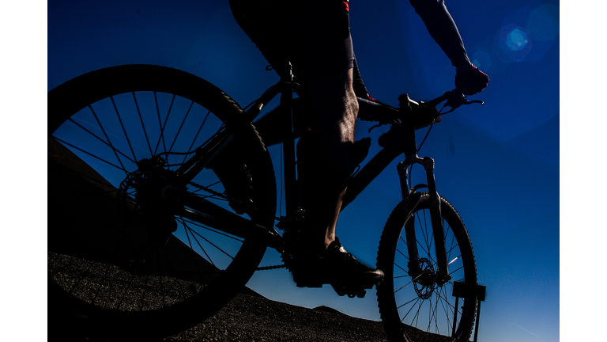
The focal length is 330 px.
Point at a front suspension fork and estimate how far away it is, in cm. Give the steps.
Pixel: (433, 217)
Edge pixels: (416, 153), (439, 282)
Size in pixels = sqrt((439 - 416)^2 + (282 - 153)^2) = 131 px
Actual size: about 53.5 cm
Distance = focal length * actual size / size in pixels = 330 * 53.5 / 131 = 134.8 cm
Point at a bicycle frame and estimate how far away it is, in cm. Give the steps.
Pixel: (356, 184)
Edge pixels: (178, 170), (434, 177)
Size in pixels = sqrt((434 - 178)^2 + (177 - 170)^2) = 256 px
Actual size: about 79.7 cm
Distance = focal length * actual size / size in pixels = 330 * 79.7 / 256 = 102.7 cm
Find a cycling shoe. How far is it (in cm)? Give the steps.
Pixel: (334, 271)
Edge pixels: (292, 263), (381, 279)
Size in pixels = sqrt((381 - 292)^2 + (279 - 263)^2) = 90 px
Actual size: about 25.0 cm
Distance = focal length * actual size / size in pixels = 330 * 25.0 / 90 = 91.7 cm
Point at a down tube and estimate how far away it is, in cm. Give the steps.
Pixel: (369, 173)
Edge pixels: (341, 209), (394, 147)
Size in pixels = sqrt((394 - 341)^2 + (209 - 147)^2) = 82 px
Actual size: about 28.8 cm
Distance = focal length * actual size / size in pixels = 330 * 28.8 / 82 = 115.9 cm
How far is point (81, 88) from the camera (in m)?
0.867
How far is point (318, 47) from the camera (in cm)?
96.1
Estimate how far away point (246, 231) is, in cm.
93.7
